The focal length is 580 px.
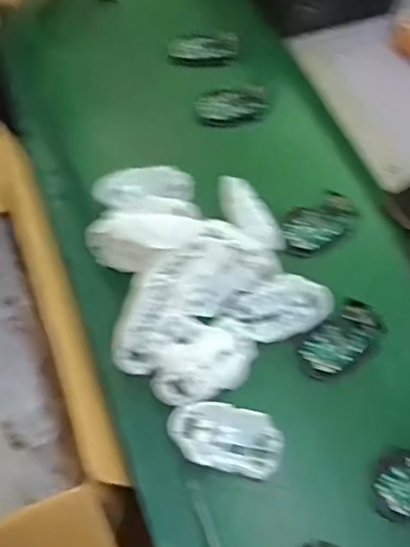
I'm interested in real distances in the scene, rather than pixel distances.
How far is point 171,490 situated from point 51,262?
29.2 centimetres

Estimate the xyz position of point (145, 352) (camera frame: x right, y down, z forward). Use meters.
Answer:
(-0.067, 0.089, 0.656)

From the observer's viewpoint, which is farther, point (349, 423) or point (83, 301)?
point (83, 301)

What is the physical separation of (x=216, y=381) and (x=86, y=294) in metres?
0.263

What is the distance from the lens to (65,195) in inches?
31.75

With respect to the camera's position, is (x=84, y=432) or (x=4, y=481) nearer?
(x=84, y=432)

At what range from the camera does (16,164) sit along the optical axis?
74.0 cm

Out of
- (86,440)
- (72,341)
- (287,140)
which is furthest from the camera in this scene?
(287,140)

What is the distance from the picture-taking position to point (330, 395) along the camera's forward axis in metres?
0.682

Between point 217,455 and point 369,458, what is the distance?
0.621 feet

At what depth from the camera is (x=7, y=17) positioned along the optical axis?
91.5cm

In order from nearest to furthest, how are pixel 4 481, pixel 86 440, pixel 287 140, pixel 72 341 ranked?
pixel 86 440 → pixel 72 341 → pixel 4 481 → pixel 287 140

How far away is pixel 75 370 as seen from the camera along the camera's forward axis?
629 mm

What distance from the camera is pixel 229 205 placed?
74.1 centimetres

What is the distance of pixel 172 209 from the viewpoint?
2.366 feet

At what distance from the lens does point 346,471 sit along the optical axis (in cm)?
66.1

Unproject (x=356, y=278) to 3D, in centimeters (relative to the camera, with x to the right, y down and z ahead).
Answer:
(19.5, 0.6, 74.1)

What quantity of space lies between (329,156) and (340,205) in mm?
111

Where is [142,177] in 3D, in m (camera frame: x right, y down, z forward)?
(-0.083, -0.126, 0.785)

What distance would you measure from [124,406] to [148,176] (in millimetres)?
307

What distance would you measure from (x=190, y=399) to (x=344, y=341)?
19.9cm

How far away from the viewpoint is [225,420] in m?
0.616

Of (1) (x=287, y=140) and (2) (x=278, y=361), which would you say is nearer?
(2) (x=278, y=361)
